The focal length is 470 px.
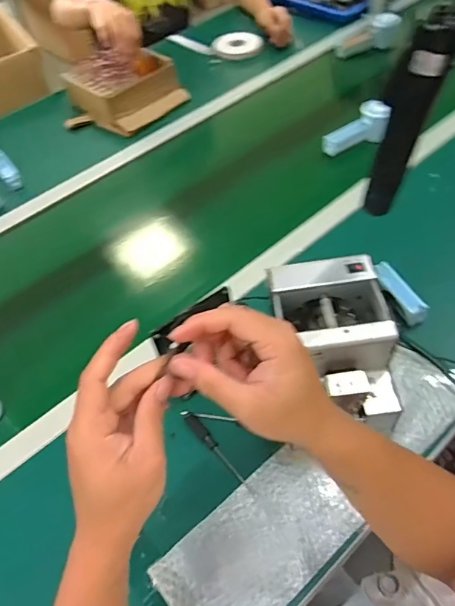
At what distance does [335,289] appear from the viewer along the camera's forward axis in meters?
0.577

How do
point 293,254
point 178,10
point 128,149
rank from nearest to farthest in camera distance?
point 293,254, point 128,149, point 178,10

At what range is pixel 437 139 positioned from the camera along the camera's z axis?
3.522 feet

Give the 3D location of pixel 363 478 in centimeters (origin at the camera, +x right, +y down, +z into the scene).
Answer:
(11.0, 14.3, 37.1)

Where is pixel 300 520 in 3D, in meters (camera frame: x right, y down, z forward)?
(0.083, 0.246, 0.516)

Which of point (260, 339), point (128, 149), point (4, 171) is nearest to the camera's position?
point (260, 339)

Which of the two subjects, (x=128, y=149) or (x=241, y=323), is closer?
(x=241, y=323)

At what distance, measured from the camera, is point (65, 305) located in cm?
84.5

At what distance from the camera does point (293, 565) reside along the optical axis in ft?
1.604

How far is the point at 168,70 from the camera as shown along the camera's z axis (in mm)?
1084

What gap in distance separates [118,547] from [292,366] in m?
0.168

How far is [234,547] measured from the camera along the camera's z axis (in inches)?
19.92

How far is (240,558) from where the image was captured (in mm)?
498

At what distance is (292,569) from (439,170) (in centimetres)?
73.3

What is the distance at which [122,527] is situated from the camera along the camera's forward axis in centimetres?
30.6

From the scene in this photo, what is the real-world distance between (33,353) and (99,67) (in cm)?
68.5

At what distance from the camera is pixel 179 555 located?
50.7 centimetres

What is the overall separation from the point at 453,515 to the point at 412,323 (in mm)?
313

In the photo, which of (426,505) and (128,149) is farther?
(128,149)

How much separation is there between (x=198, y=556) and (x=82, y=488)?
0.255m

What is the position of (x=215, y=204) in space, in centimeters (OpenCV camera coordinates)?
(-3.0, -25.7, 125.7)

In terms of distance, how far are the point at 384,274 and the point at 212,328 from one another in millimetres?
445

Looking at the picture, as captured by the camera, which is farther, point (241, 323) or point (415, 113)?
point (415, 113)
